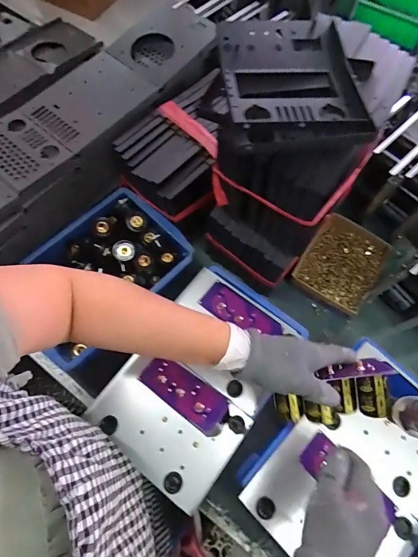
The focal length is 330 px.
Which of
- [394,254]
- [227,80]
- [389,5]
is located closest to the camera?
[227,80]

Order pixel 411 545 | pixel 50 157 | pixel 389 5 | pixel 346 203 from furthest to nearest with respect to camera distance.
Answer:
pixel 389 5, pixel 346 203, pixel 50 157, pixel 411 545

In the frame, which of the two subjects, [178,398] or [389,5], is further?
[389,5]

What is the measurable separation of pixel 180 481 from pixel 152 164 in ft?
1.605

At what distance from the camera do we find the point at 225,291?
56.2 cm

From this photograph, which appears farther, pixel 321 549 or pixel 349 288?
pixel 349 288

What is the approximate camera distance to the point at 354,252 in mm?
656

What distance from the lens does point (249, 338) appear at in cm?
35.2

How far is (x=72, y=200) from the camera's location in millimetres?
632

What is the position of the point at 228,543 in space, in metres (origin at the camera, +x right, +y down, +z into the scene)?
(0.031, 0.419, 0.528)

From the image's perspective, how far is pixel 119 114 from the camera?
605mm

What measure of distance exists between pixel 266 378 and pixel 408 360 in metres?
0.442

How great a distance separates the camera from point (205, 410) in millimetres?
450

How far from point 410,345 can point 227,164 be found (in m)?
0.501

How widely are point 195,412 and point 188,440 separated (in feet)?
0.190

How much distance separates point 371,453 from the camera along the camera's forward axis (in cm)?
47.4

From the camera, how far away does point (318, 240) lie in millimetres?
664

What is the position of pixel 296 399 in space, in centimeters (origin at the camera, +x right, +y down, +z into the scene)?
(10.2, 14.2, 39.1)

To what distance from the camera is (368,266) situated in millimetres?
641

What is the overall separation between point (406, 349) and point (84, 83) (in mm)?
787

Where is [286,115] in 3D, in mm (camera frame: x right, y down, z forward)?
(87, -185, 376)

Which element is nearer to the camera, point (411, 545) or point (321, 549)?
point (321, 549)

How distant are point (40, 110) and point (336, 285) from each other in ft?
2.036
